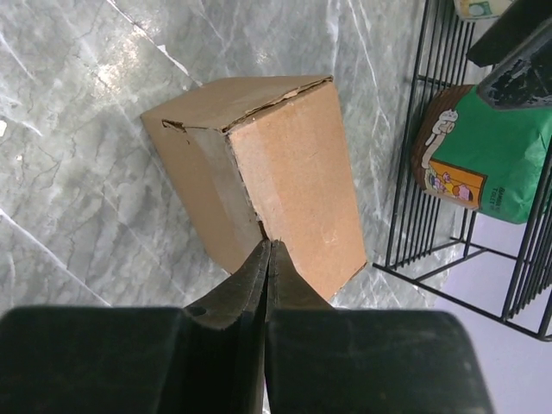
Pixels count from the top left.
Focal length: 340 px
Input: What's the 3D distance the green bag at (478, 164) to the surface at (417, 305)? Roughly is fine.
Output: 28 cm.
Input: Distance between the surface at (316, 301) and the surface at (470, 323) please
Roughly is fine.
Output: 54 cm.
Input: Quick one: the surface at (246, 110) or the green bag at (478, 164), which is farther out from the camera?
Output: The green bag at (478, 164).
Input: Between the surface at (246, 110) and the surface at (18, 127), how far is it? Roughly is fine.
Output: 12 cm.
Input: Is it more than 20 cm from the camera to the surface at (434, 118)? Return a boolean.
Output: True
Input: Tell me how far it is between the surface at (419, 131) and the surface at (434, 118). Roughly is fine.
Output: 2 cm.
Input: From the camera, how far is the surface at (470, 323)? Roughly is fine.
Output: 51 cm.
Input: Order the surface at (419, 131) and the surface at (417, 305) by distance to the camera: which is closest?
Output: The surface at (419, 131).
